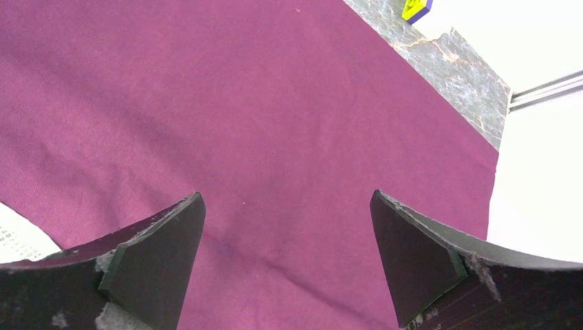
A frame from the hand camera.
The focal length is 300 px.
Figure out whether the spot at pixel <407, 288> or the spot at pixel <214, 60> is nearer the camera.
the spot at pixel <407, 288>

The spot at pixel <284, 18> and the spot at pixel <140, 200>: which is further from the camera?
the spot at pixel <284, 18>

Report the depth difference of the spot at pixel <530, 25> with respect to the spot at pixel <220, 53>. I need it in cm.
about 14.3 centimeters

